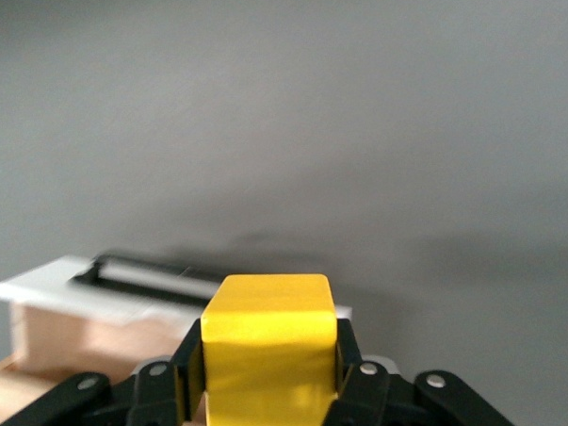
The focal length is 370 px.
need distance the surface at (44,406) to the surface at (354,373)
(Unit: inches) 3.5 inches
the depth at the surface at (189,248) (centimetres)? 49.7 centimetres
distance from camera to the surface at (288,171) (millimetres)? 445 millimetres
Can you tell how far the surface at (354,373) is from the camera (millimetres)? 113 millimetres
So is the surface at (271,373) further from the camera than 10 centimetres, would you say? Yes
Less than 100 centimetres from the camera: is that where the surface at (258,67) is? Yes
